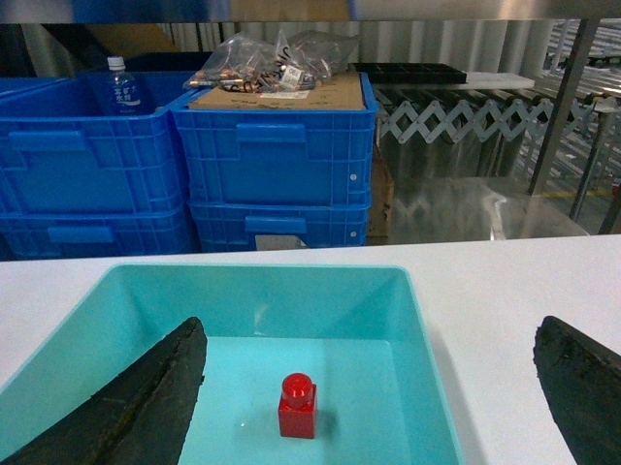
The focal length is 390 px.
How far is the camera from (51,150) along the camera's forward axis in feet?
1.838

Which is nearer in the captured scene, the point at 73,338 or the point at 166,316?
the point at 73,338

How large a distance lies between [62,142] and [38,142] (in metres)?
0.034

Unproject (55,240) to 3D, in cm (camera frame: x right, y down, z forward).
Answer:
(-42.9, 0.0, 63.6)

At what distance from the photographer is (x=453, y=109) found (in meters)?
1.448

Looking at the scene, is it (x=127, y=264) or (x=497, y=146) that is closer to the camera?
(x=127, y=264)

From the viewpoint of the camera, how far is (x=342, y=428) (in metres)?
0.352

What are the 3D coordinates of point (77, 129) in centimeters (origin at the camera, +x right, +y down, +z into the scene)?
(-34.3, -16.0, 55.3)

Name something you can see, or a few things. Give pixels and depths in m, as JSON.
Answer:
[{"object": "shelf", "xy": [557, 106], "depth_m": 1.250}]

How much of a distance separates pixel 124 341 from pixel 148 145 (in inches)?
11.82

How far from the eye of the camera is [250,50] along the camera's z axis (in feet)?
2.501

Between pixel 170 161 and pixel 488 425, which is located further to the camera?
pixel 170 161

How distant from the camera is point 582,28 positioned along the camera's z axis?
112.2 cm

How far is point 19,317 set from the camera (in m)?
0.493

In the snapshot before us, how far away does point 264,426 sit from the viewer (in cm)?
35.5

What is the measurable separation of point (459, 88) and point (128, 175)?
4.420 ft

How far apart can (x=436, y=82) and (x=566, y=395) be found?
1631 millimetres

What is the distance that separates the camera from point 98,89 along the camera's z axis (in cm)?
90.7
